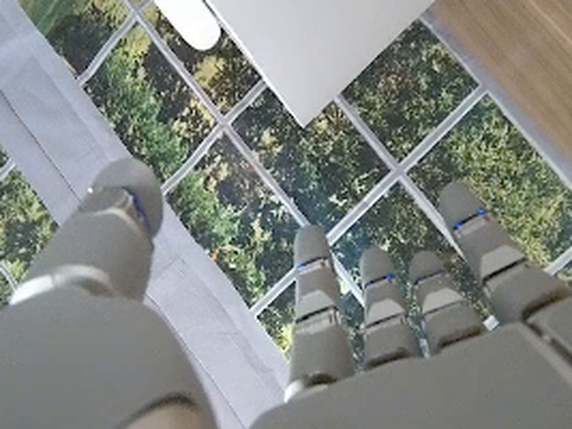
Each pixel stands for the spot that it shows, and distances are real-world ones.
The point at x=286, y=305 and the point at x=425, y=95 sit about 11.6 inches from each other.
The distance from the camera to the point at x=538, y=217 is 20.4 inches.
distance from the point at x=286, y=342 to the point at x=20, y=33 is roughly 22.2 inches
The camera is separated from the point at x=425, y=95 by 22.2 inches.
